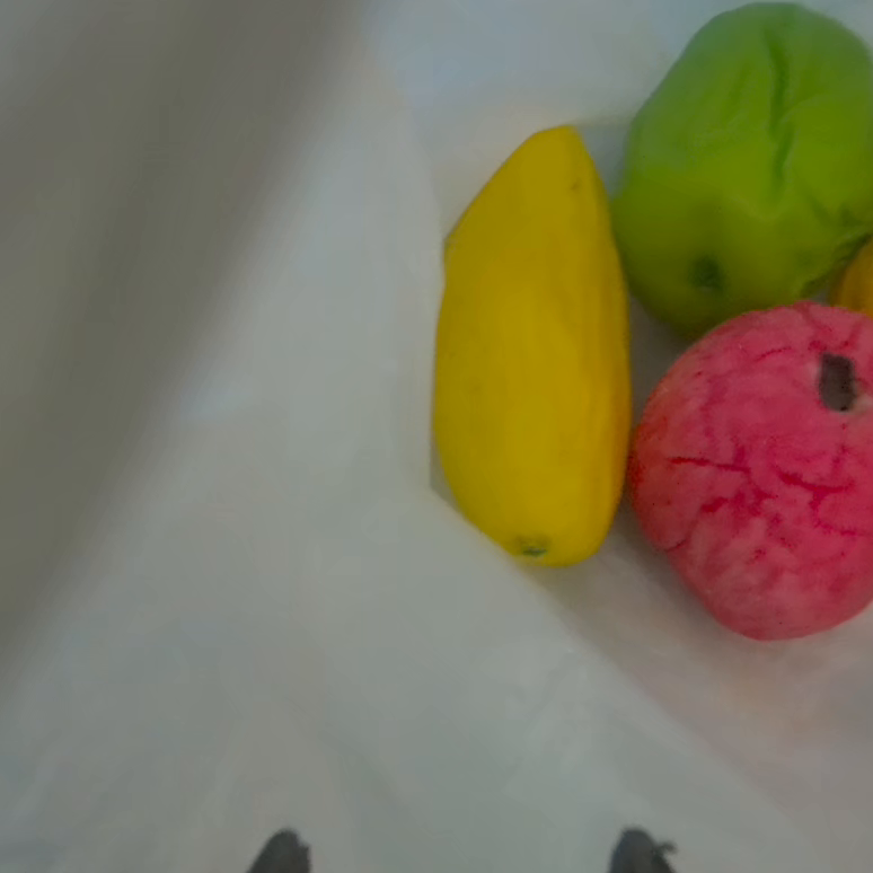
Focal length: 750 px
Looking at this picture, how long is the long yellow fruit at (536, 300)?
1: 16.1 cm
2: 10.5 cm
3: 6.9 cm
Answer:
2
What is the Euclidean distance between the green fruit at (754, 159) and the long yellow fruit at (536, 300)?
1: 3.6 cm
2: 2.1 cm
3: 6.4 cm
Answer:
3
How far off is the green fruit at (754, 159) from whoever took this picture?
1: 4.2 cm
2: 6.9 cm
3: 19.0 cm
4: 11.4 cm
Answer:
3
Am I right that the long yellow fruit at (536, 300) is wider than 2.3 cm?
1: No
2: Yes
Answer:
2
